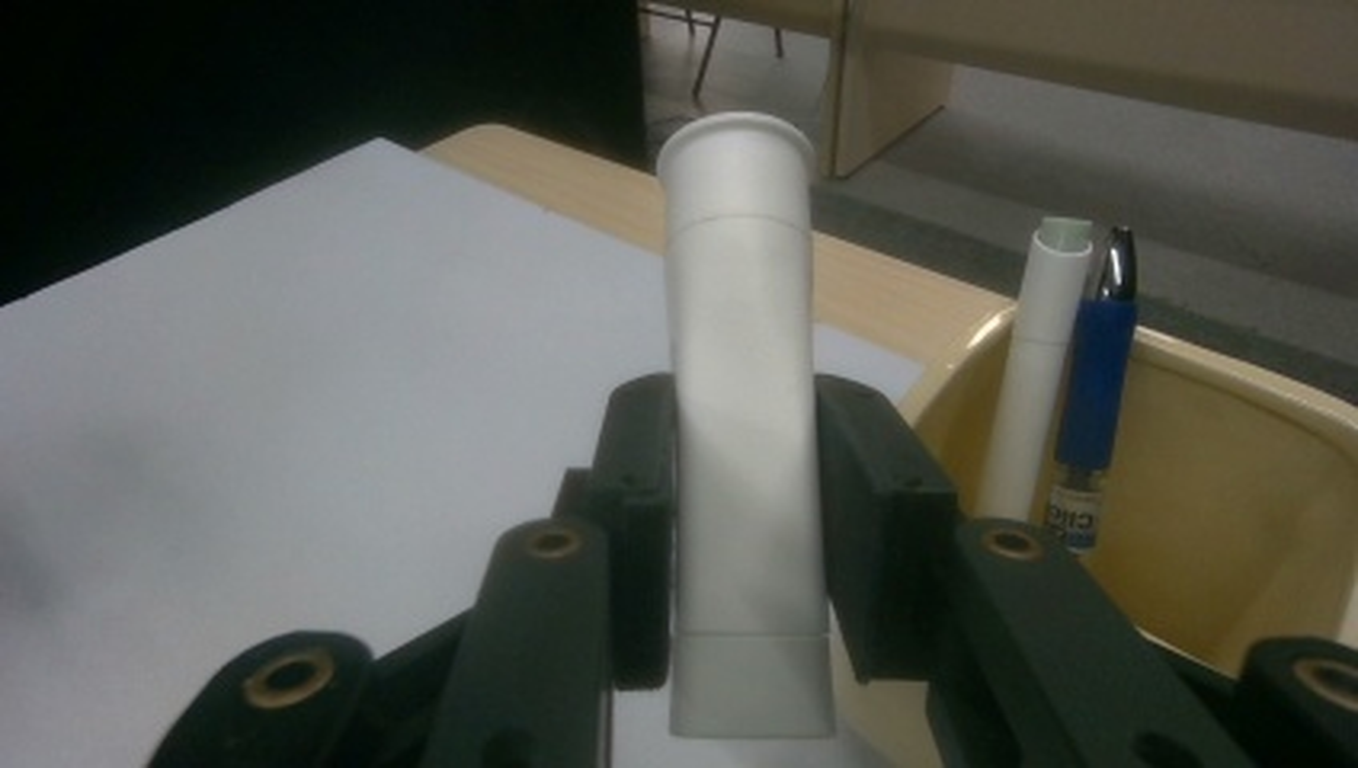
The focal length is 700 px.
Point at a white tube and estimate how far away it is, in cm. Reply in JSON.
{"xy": [738, 398], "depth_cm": 9.6}
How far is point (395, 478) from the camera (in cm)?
29.3
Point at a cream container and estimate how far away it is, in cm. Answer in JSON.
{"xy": [1234, 481], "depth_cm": 15.9}
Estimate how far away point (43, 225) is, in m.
0.907
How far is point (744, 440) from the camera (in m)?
0.094
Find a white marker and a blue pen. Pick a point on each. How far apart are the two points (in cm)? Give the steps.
White marker: at (1036, 369), depth ≈ 16.0 cm
Blue pen: at (1100, 376), depth ≈ 15.6 cm
Offset in the image plane ≈ 1.3 cm
Depth offset = 16.0 − 15.6 = 0.4 cm
Total distance = √(offset in the image plane² + depth offset²) = √(1.3² + 0.4²) = 1.4 cm
